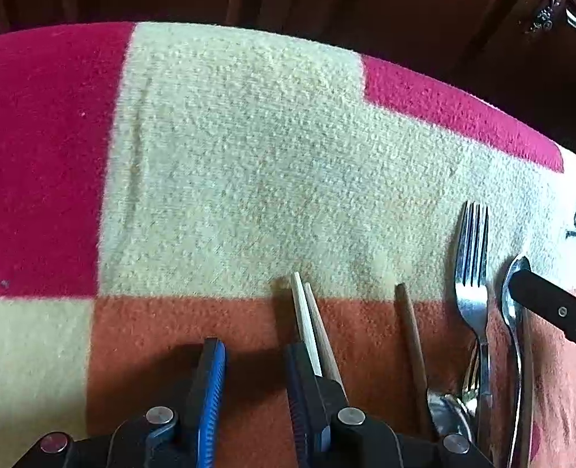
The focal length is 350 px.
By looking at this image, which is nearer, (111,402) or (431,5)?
(111,402)

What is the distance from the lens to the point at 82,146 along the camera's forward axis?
108mm

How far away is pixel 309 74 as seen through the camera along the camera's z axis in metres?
0.127

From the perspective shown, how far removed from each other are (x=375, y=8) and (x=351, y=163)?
48.2cm

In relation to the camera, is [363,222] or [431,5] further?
[431,5]

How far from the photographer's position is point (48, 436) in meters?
0.059

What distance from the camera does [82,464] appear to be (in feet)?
0.188

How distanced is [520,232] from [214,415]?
19.4cm

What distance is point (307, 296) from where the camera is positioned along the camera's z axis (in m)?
0.136

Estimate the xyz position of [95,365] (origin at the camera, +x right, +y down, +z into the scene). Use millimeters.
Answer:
(-69, 46, 105)

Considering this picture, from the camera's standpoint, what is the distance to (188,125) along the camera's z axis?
0.388 ft

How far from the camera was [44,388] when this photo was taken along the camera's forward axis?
95mm

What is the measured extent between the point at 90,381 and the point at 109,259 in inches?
1.80

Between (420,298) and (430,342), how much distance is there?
0.021m

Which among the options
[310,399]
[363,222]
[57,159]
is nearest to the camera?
[310,399]

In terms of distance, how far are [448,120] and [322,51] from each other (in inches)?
2.64

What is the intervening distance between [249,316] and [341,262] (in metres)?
0.044

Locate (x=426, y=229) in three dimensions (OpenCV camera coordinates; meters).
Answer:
(0.066, -0.003, 0.157)

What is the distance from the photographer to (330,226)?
0.141 m

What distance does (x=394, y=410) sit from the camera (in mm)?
130

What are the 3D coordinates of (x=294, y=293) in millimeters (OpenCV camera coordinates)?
(3, 23, 134)

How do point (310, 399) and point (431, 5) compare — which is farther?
point (431, 5)

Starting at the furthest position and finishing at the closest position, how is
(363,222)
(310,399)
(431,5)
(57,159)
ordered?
(431,5)
(363,222)
(57,159)
(310,399)
